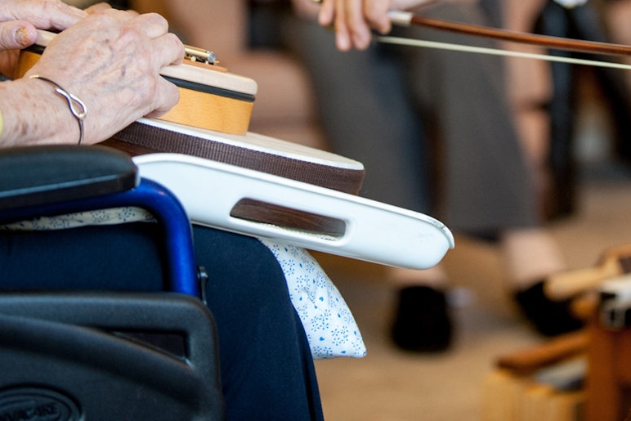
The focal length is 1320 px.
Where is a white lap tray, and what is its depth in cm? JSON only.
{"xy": [351, 210], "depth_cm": 116.9}
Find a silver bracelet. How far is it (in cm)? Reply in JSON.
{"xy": [72, 103], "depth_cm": 114.4}
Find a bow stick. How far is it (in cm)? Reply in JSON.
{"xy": [626, 51], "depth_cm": 131.9}
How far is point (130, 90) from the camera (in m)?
1.175
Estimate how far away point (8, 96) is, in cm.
110.6
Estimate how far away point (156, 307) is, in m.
1.080
